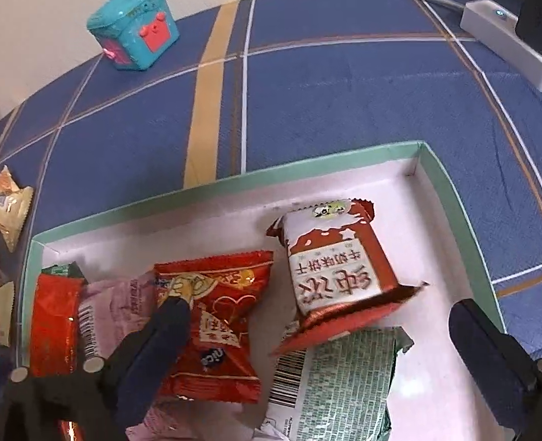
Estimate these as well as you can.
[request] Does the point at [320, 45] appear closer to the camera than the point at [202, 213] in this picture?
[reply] Nope
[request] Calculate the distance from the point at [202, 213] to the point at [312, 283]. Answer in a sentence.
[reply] Measured point to point, the point at [202, 213] and the point at [312, 283] are 98mm apart.
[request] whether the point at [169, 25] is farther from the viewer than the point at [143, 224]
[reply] Yep
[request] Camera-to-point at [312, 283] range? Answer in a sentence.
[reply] Relative to the camera, the point at [312, 283] sits at a depth of 118mm.
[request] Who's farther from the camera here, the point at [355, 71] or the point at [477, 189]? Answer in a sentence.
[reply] Between the point at [477, 189] and the point at [355, 71], the one that lies farther from the camera is the point at [355, 71].
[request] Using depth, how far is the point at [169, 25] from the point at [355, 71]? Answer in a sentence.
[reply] The real-world distance between the point at [169, 25] and the point at [355, 71] is approximately 229mm.
